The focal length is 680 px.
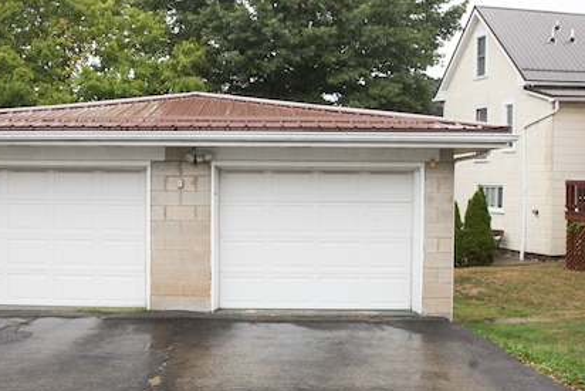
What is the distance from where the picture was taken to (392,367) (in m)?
7.17

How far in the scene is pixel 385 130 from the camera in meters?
9.38

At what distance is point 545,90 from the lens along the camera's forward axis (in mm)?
20408

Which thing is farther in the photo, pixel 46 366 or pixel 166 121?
pixel 166 121

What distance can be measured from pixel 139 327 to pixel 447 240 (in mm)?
4453

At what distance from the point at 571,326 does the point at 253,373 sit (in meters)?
5.52

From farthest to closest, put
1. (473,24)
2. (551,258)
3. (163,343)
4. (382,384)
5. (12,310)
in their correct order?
(473,24) > (551,258) > (12,310) > (163,343) > (382,384)

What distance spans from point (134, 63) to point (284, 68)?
213 inches

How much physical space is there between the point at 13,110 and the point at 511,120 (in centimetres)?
1582

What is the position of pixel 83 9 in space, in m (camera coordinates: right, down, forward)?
(-7.57, -6.72, 24.18)

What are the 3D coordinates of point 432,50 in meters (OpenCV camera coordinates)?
(5.31, -5.54, 26.72)

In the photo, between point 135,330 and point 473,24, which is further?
point 473,24

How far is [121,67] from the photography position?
23.8m

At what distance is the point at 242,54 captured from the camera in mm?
24315

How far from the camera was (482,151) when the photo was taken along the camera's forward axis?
32.7 feet

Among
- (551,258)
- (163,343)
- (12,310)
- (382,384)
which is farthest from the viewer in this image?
(551,258)

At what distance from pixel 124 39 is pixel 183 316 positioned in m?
17.6

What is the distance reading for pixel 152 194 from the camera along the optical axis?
975 cm

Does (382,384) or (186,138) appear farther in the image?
(186,138)

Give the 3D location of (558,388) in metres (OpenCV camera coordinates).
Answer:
(2.48, 1.81, 6.62)

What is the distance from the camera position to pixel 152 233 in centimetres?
974

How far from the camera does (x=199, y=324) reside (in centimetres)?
903

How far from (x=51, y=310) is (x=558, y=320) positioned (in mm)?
7575
